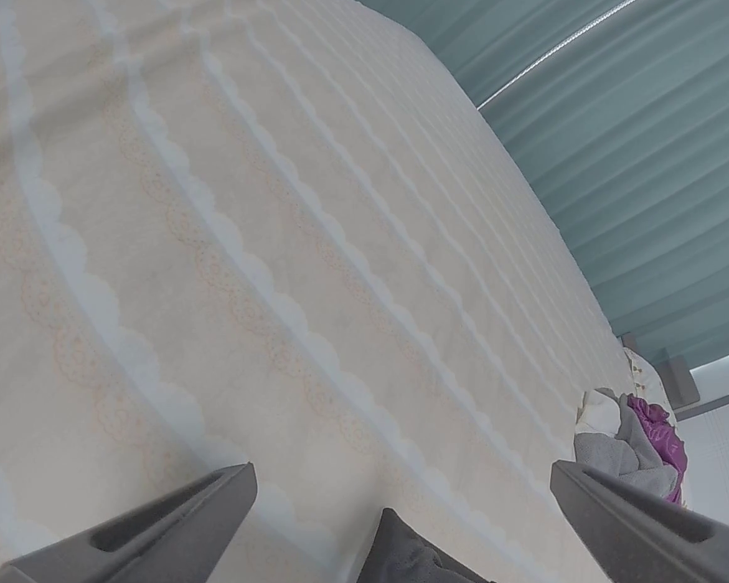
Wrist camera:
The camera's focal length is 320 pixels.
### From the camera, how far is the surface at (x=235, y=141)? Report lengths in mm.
206 mm

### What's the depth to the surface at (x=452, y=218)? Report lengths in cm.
38.2 cm

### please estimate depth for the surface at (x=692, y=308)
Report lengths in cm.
106.0 cm

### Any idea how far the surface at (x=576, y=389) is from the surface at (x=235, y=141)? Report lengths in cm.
55.5 cm

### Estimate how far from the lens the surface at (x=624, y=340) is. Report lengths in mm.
1319 mm

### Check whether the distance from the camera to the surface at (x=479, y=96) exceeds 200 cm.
no

